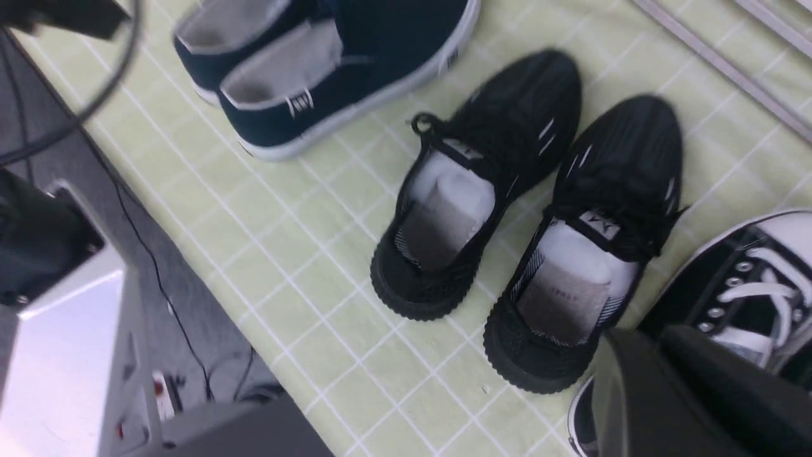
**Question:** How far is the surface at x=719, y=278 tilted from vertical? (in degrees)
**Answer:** 42

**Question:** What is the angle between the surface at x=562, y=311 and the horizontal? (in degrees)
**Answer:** 13

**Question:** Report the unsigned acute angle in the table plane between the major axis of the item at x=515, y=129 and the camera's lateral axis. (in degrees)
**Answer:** 54

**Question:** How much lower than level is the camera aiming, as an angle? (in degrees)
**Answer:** 71

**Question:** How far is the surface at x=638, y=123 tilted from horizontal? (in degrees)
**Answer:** 22

